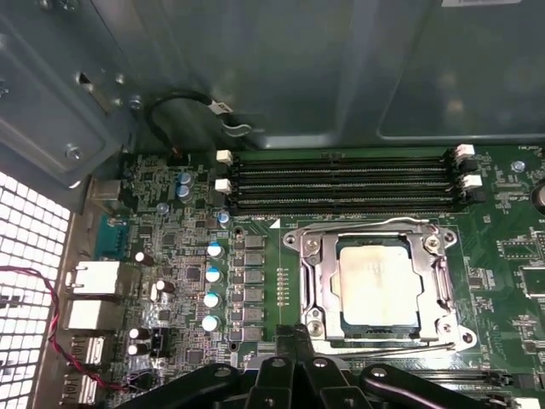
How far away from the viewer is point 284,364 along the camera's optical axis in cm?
11.3

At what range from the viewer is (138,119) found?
0.623 ft

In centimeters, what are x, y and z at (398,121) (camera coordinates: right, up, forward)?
(7.5, 5.2, 20.2)

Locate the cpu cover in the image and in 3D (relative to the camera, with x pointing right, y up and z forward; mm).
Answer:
[317, 281], at (25, -41, 189)

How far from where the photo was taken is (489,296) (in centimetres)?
18.7

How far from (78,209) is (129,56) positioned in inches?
3.39

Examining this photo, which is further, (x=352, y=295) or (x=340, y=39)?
(x=352, y=295)

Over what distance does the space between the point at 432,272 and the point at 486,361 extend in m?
0.05

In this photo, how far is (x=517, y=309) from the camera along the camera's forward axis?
18.4cm

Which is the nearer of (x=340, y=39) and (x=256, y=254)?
(x=340, y=39)

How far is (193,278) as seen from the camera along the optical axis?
0.651ft

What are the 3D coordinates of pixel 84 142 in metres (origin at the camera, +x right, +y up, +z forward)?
(-0.088, 0.031, 0.157)

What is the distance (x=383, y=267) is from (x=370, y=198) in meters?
0.04

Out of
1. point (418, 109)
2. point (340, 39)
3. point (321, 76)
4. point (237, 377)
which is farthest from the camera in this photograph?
point (418, 109)

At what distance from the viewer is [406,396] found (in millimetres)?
99

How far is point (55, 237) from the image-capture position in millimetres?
166

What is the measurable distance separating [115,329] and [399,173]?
191 mm

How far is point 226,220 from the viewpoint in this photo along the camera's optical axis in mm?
203
